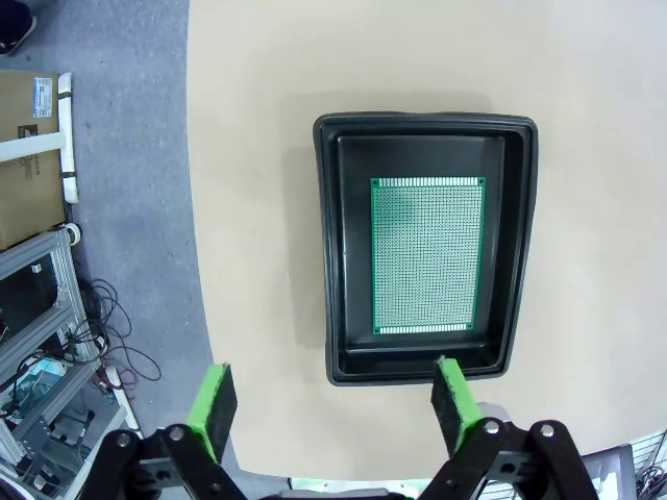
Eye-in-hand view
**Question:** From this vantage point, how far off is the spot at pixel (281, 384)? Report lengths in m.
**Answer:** 0.309 metres

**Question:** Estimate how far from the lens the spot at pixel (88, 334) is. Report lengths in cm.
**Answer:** 122.6 centimetres

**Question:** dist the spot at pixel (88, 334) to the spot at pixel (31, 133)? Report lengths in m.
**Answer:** 0.786 metres

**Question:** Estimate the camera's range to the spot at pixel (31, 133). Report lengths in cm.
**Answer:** 88.3 centimetres

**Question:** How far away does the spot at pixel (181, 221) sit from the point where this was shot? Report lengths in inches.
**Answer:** 46.0 inches

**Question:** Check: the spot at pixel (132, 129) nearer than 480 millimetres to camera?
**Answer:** no

